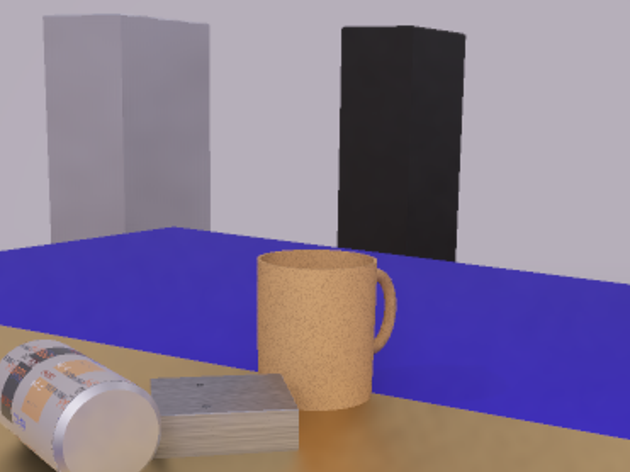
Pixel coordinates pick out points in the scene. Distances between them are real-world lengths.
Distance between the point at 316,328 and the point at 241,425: 10.9cm
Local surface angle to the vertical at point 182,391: 90°
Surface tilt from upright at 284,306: 1°
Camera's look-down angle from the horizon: 8°
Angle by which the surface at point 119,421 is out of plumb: 0°
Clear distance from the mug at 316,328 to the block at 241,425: 0.6cm
